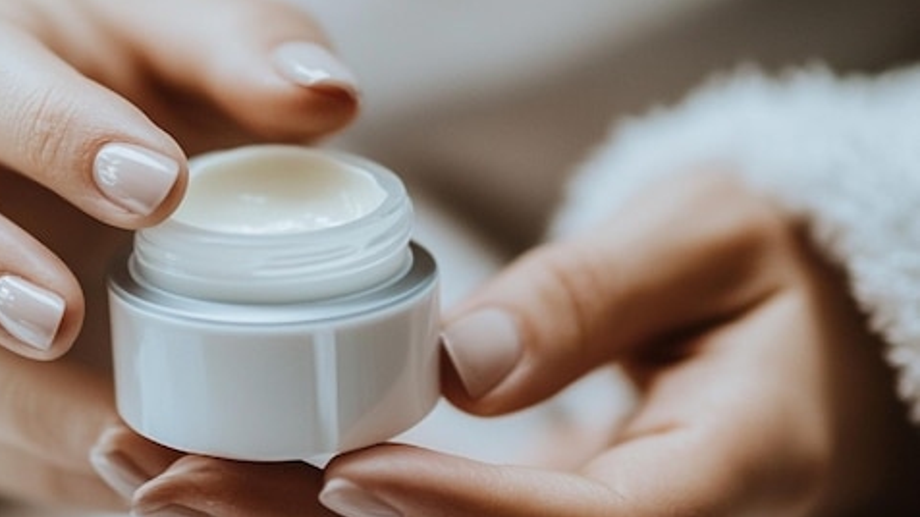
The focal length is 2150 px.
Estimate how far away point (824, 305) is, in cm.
42.0
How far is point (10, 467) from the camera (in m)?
0.423
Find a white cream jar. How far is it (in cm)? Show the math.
Position in the image: (278, 311)
Opposite edges: (116, 392), (417, 245)
Apparent span = sqrt((417 - 116)**2 + (392 - 245)**2) = 335 px
Real span ~ 5.2 cm
Distance from the camera = focal length * real span / apparent span = 2150 * 5.2 / 335 = 33.4 cm
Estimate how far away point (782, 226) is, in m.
0.422
